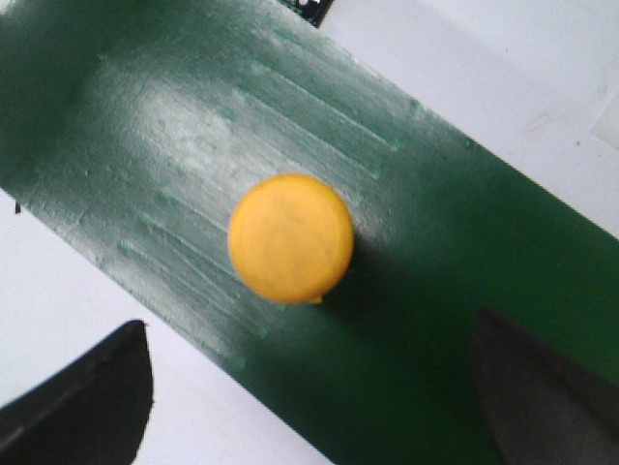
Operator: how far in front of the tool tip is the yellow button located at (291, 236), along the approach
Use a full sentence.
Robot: The along-axis distance from the fingertips to the yellow button located at (291, 236) works out to 2.8 cm.
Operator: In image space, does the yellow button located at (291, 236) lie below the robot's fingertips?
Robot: No.
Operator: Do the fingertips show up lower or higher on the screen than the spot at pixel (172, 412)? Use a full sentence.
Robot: The fingertips are higher in the camera image.
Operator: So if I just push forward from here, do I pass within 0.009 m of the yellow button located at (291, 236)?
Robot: no
